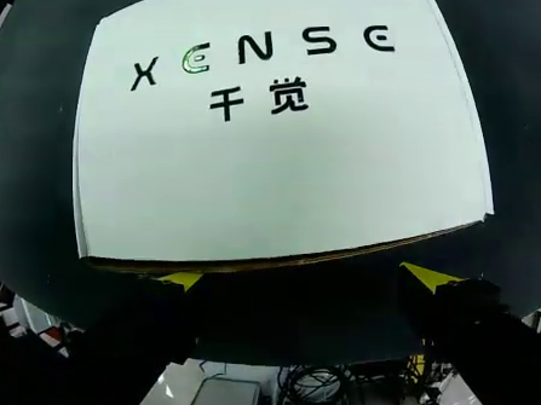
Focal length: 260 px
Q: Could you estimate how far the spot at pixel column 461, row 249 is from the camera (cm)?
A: About 11.9 centimeters
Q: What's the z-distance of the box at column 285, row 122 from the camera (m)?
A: About 0.089 meters
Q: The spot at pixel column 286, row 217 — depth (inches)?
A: About 3.5 inches
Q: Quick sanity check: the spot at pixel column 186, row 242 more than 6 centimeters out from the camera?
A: Yep
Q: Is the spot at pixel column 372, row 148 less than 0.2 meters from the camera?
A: Yep
